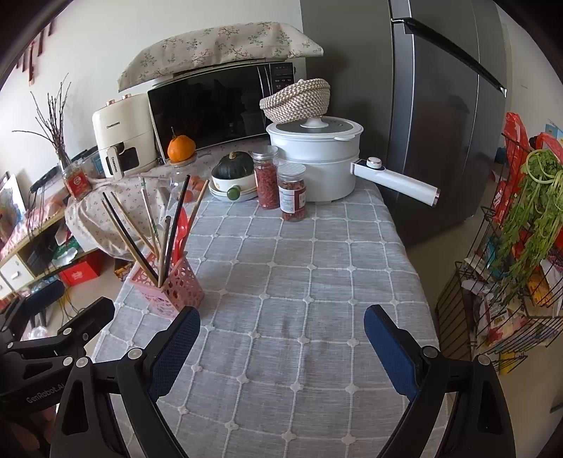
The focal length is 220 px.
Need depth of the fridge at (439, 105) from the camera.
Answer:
Looks like 38.6 centimeters.
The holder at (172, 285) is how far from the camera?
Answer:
I'd estimate 27.4 centimeters.
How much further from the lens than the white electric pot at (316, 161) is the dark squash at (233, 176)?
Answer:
9.0 centimeters, approximately.
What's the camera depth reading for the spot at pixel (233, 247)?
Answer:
Its depth is about 43.9 centimeters.
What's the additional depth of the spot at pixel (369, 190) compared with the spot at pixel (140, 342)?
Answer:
Something like 26.5 centimeters.
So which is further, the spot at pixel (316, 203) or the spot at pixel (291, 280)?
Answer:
The spot at pixel (316, 203) is deeper.
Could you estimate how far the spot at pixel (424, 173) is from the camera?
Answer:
53.5 centimeters from the camera.
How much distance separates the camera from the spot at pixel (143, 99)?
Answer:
That's 48.5 centimeters.
